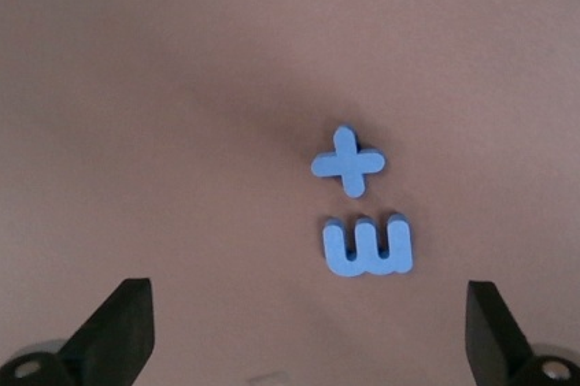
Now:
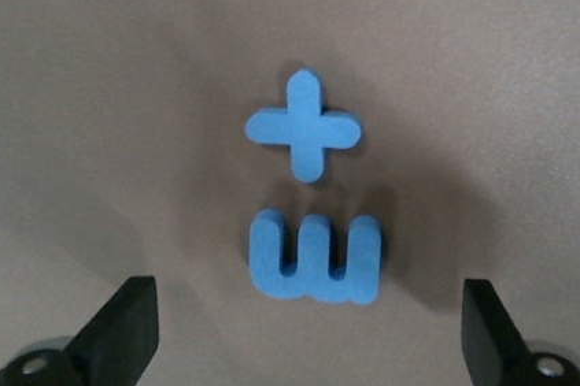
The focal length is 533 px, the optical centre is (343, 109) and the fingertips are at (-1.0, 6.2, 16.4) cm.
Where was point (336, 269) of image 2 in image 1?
[382, 252]
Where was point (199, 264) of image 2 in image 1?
[291, 261]
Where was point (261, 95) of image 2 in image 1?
[317, 146]
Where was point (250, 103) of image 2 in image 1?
[311, 152]
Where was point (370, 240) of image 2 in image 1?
[402, 230]
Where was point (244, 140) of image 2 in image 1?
[311, 176]
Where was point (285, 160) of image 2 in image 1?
[339, 185]
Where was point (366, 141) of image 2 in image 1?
[390, 165]
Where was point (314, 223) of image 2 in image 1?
[364, 224]
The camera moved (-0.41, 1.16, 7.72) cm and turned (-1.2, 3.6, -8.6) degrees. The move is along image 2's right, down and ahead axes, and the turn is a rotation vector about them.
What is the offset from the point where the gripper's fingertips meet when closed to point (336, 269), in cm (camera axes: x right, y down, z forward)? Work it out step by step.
Match in image 1: (382, 252)
Lens distortion: small
With the camera's turn undone = (382, 252) rotated by (1.2, -3.6, 8.6) degrees = (328, 242)
Disparity in y = 242 - 269 = -27 px
Pixels from centre = 242 - 109 = 133 px
Depth = (focal length × move down - pixels from centre × move ahead) / disparity = (533 × 1.16 - 133 × 7.72) / (-27) = (618.28 - 1026.76) / (-27) = -408.48 / (-27) = 15.1 cm
Right of the camera = (x - centre x) × depth / focal length = (336 - 343) × 15.1 / 533 = -0.2 cm
Down from the camera = (y - centre y) × depth / focal length = (269 - 109) × 15.1 / 533 = 4.5 cm
From the fingertips = (right, down, depth) - fingertips = (-0.2, 4.5, 15.1) - (-1.0, 6.2, 16.4) = (0.8, -1.7, -1.3) cm
Between the fingers? maybe
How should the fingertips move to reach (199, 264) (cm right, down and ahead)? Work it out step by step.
Match in image 1: (291, 261)
Lens distortion: small
With the camera's turn undone = (291, 261) rotated by (1.2, -3.6, 8.6) degrees = (236, 238)
Disparity in x = 236 - 199 = 37 px
Pixels from centre = 236 - 343 = -107 px
Depth = (focal length × move right - pixels from centre × move ahead) / disparity = (533 × (-0.41) - (-107) × 7.72) / 37 = (-218.53 - (-826.04)) / 37 = 607.51 / 37 = 16.4 cm
Right of the camera = (x - centre x) × depth / focal length = (199 - 343) × 16.4 / 533 = -4.4 cm
Down from the camera = (y - centre y) × depth / focal length = (264 - 109) × 16.4 / 533 = 4.8 cm
From the fingertips = (right, down, depth) - fingertips = (-4.4, 4.8, 16.4) - (-1.0, 6.2, 16.4) = (-3.4, -1.4, 0.0) cm
Between the fingers? maybe
